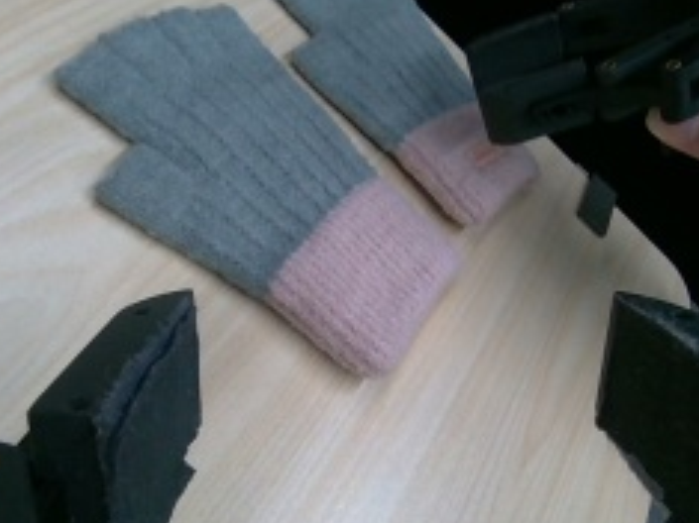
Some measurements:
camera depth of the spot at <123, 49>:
24.0 centimeters
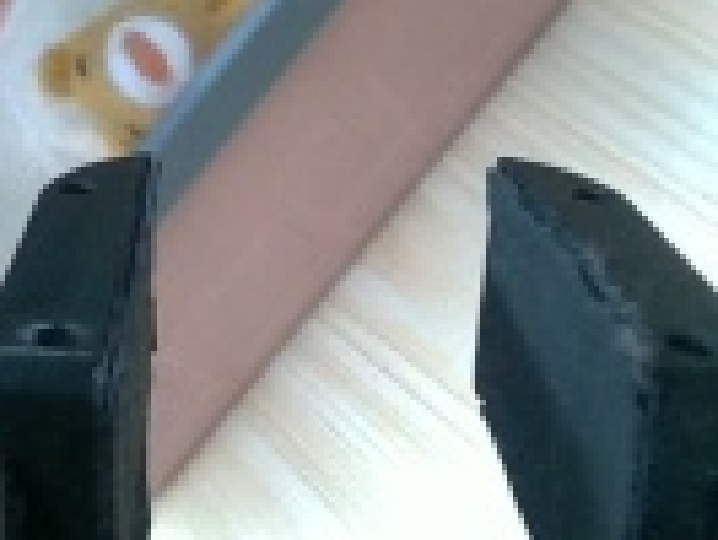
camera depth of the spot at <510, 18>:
27.3 centimeters
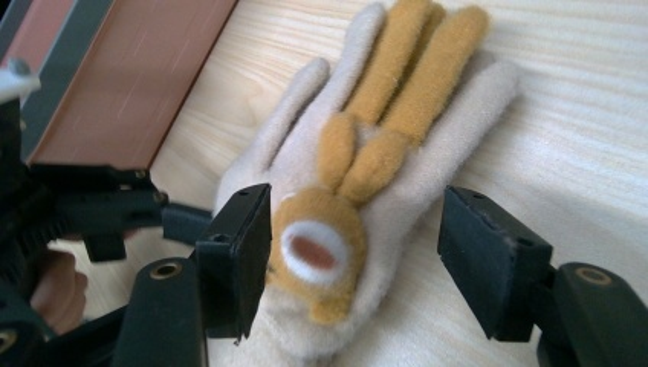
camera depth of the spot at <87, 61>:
20.6 centimeters
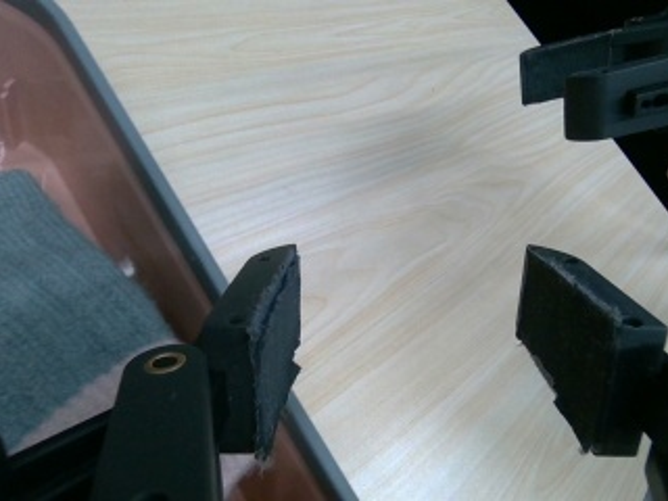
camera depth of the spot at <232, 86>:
30.6 centimeters
